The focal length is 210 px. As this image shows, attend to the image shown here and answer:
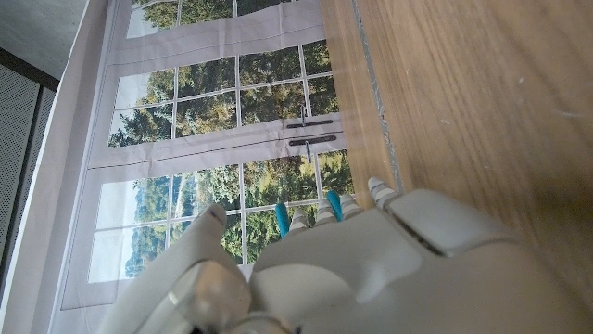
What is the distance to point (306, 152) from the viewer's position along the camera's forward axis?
1.771ft

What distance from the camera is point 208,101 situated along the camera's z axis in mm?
613

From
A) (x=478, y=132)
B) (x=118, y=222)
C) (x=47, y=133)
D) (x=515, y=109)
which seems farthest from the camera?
(x=47, y=133)

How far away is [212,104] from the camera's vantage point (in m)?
0.608

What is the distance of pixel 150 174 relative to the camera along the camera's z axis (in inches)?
22.51

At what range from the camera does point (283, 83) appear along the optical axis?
602 mm

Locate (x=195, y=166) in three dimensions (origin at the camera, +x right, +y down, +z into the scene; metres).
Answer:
(-0.265, -0.015, 0.564)

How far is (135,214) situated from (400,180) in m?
0.626

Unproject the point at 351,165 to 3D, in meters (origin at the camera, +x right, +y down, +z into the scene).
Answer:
(0.144, -0.015, 0.497)

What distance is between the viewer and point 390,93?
0.232 metres

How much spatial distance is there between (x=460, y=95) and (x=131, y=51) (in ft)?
3.053

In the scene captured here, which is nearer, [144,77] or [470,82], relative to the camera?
[470,82]

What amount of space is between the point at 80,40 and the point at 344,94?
92.5 cm

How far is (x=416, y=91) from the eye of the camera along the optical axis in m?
0.181

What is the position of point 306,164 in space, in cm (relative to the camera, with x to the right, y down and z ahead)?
(3.7, -1.8, 53.3)

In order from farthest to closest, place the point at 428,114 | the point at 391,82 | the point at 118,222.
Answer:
the point at 118,222
the point at 391,82
the point at 428,114

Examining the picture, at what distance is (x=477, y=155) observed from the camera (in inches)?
4.93

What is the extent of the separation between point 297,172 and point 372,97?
277mm

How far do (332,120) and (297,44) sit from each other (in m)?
0.263

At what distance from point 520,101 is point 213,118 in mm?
610

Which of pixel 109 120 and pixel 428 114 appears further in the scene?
pixel 109 120

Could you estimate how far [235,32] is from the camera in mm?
674

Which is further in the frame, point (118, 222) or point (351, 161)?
point (118, 222)
